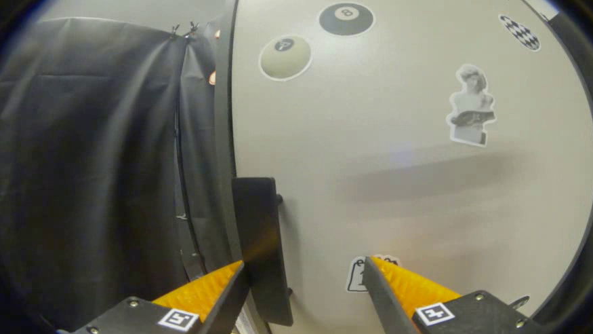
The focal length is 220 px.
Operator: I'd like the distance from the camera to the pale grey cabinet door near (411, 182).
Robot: 11.0 cm
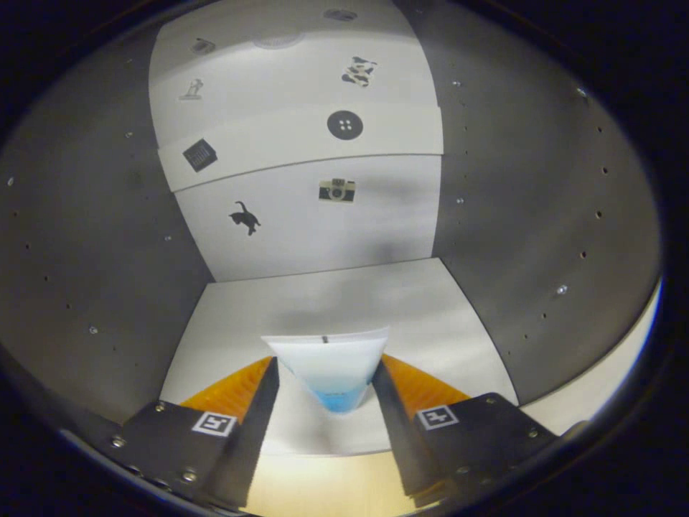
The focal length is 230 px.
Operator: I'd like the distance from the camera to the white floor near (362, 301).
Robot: 26.3 cm
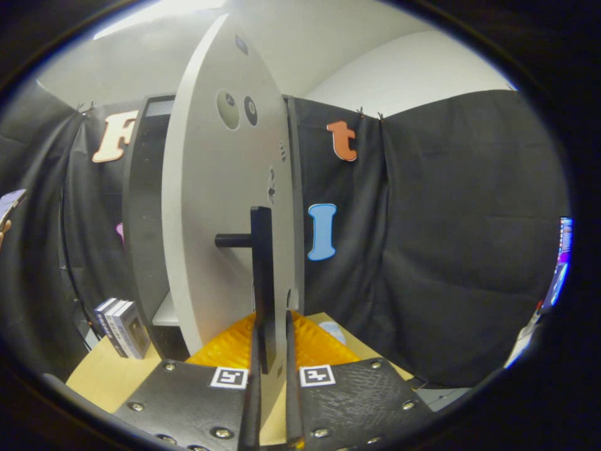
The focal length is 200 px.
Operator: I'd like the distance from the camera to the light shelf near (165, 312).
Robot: 38.1 cm
